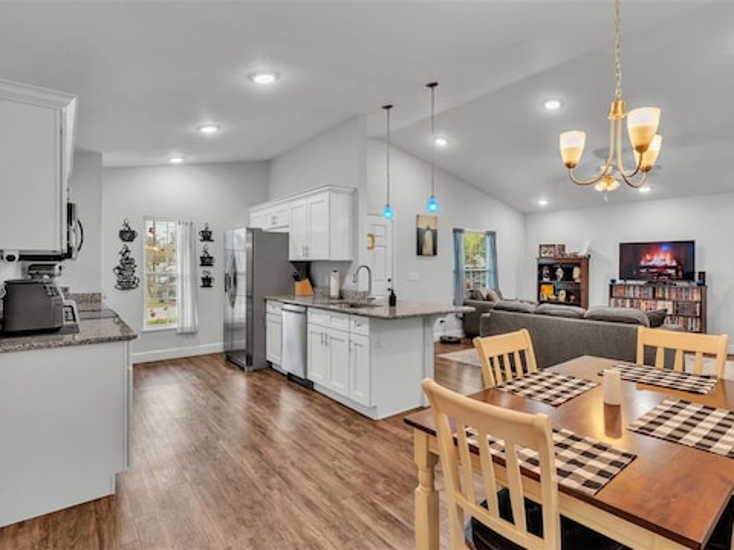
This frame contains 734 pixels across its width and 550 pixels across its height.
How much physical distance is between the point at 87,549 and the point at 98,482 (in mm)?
470

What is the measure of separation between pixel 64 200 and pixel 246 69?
1496mm

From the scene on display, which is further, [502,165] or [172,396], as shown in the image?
[502,165]

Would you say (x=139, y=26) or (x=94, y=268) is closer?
(x=139, y=26)

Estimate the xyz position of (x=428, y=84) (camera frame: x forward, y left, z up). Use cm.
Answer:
(409, -58, 174)

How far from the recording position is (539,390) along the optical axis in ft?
6.20

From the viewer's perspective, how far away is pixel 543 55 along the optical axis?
11.7ft

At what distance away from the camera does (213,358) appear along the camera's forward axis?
6.28m

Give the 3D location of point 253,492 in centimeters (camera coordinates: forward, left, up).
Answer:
(264, 64, -124)

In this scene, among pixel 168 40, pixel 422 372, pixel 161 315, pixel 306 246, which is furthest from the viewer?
pixel 161 315

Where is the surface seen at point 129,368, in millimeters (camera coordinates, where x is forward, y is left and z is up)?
(2721, 1356, -541)

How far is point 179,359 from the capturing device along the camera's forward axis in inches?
245

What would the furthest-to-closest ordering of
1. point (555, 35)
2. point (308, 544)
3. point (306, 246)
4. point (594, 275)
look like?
point (594, 275), point (306, 246), point (555, 35), point (308, 544)

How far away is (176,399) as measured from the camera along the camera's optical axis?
4.43 m

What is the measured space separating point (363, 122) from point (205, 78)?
6.46 feet

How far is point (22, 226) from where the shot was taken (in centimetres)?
233

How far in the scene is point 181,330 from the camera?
20.8 feet

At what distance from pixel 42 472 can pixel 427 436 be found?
2095 mm

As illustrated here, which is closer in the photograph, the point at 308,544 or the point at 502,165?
the point at 308,544

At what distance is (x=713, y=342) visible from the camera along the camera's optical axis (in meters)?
2.13

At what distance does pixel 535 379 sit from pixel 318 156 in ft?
14.1

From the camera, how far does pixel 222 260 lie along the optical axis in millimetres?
6611

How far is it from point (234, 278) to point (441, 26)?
401cm
